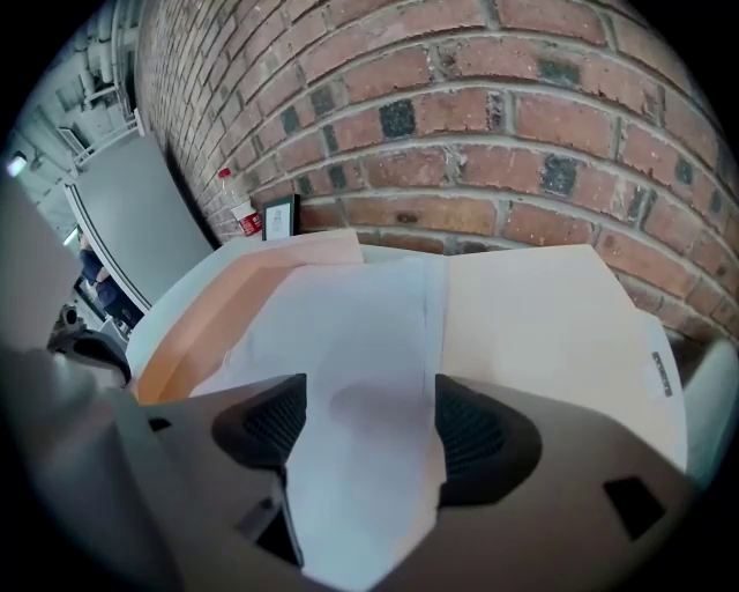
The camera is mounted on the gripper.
1. Which object lies further away from the lens, the spot at <271, 182> or the spot at <493, 215>? Tell me briefly.
The farther one is the spot at <271, 182>.
2. What depth does the camera see the spot at <342, 253> at? Use metres. Tell me briefly.
0.233 m, roughly.
3. The spot at <271, 182> is how far from the spot at <392, 183>? Use metres. Tell me briefly.
I'd say 0.288 m.
